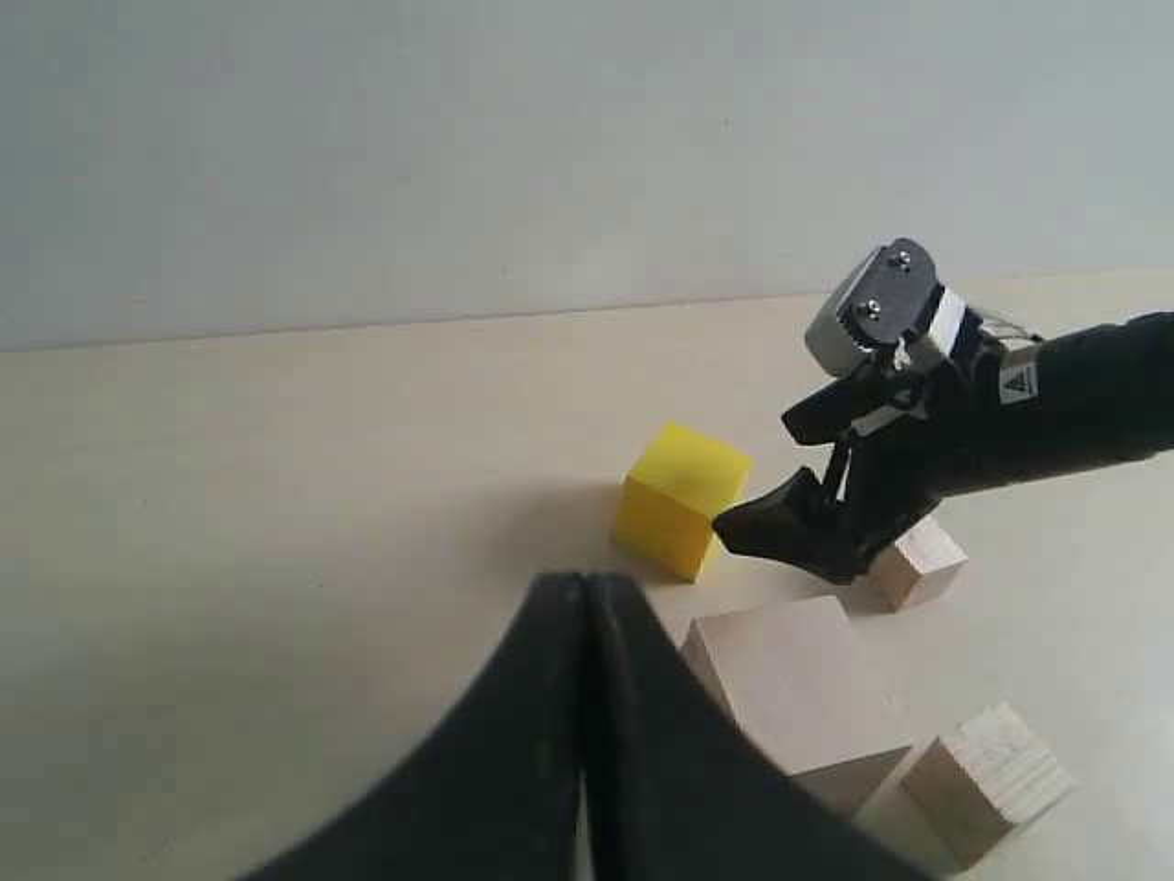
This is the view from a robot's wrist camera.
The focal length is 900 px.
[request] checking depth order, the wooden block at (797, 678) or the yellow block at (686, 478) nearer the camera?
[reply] wooden block
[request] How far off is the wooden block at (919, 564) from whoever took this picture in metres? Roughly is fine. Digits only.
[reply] 0.54
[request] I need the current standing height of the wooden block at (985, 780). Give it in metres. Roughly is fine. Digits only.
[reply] 0.05
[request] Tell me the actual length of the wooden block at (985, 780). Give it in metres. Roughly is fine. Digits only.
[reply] 0.07
